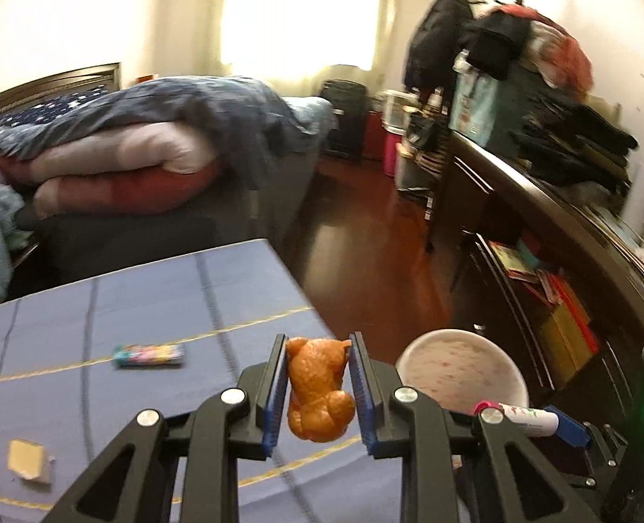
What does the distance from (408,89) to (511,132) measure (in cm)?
103.4

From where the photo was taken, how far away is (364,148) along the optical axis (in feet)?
8.632

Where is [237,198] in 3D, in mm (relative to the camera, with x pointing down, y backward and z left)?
(-121, -522, 162)

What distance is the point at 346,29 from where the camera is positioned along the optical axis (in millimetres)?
2150

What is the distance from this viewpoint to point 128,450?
4.7 cm

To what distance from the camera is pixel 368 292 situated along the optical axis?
117.3cm

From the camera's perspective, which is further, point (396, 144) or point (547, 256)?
point (396, 144)

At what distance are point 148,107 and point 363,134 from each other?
244.6 centimetres

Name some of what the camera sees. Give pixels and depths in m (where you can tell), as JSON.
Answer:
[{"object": "yellow-white scrap", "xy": [29, 462]}, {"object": "blue-clothed table", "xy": [134, 314], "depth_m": 0.287}, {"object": "colourful wrapper", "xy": [147, 355], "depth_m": 0.235}, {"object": "bin", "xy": [464, 370], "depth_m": 0.454}]

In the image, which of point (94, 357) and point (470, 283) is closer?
point (94, 357)

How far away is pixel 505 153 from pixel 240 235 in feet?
2.878

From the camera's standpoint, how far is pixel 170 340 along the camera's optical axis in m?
0.268

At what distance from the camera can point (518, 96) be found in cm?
64.7

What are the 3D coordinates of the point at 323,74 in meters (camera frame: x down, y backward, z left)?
(-1.913, -2.462, -0.016)

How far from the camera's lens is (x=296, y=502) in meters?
0.158

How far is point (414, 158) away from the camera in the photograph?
181.1 centimetres

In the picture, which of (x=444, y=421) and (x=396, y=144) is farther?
(x=396, y=144)

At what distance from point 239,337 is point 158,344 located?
91mm
